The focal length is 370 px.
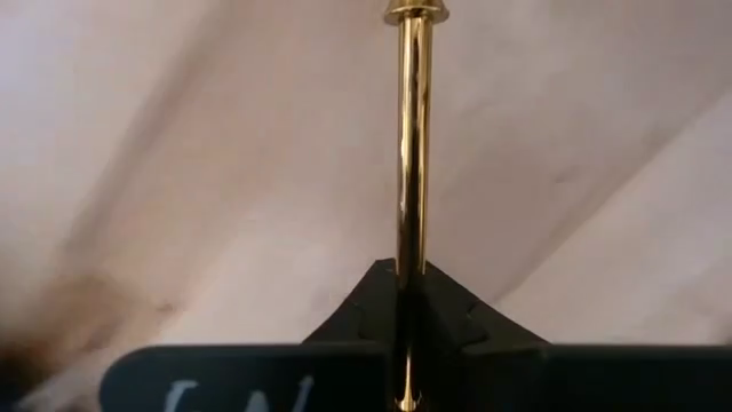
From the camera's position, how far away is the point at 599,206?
0.123m

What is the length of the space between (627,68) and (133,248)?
0.168 m

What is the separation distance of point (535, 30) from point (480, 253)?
7.1cm

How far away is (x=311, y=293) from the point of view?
132mm

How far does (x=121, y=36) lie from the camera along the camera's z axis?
0.348 ft

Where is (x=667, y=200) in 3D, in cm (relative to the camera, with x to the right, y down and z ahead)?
(9.9, -0.3, 12.2)

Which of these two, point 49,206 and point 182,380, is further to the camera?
point 49,206

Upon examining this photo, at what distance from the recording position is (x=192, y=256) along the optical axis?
12.7 centimetres

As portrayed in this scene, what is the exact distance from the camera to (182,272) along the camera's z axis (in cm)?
12.9

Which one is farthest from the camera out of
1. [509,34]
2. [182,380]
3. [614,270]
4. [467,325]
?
[614,270]

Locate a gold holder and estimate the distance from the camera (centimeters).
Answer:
[411, 172], 8.2 centimeters

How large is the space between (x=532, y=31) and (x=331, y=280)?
0.100m

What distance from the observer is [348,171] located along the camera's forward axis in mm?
118

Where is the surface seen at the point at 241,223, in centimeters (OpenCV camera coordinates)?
(-4.2, 0.5, 12.3)

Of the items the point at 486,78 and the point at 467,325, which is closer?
the point at 467,325

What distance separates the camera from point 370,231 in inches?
4.91

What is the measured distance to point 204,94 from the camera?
0.363 feet

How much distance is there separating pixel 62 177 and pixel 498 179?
141 mm
